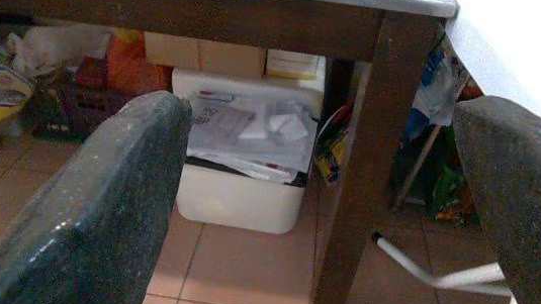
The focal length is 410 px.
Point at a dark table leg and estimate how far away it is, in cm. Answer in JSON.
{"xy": [387, 88], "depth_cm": 51.2}
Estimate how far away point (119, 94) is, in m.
1.097
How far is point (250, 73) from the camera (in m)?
1.043
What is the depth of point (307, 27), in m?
0.482
